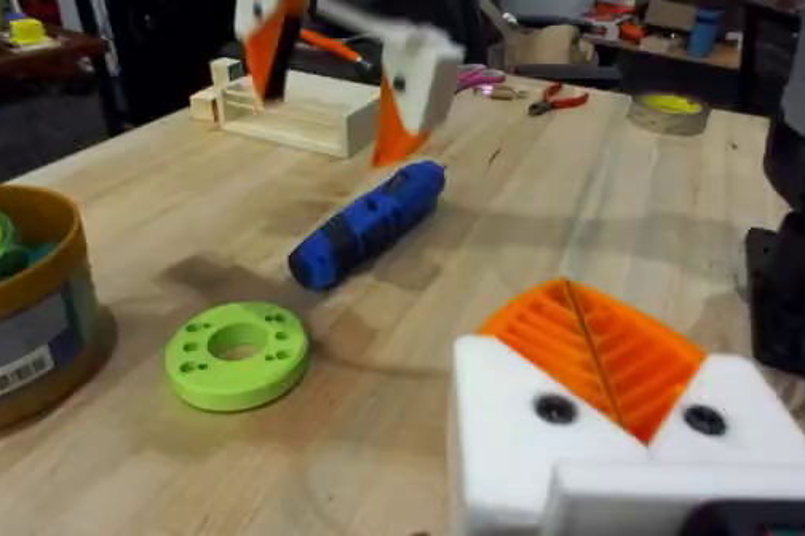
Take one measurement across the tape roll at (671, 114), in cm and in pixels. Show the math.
Physical size ≈ 9.9 cm
Edges: (632, 104), (704, 122)
Size in pixels = sqrt((704 - 632)^2 + (122 - 104)^2) = 74 px
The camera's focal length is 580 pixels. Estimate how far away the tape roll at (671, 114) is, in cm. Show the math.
Depth = focal length * physical size / size in pixels = 580 * 9.9 / 74 = 77.6 cm
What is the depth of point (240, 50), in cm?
81.4
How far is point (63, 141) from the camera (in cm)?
272.1
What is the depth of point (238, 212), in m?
0.555
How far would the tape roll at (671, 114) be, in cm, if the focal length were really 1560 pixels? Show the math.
Depth = focal length * physical size / size in pixels = 1560 * 9.9 / 74 = 208.7 cm
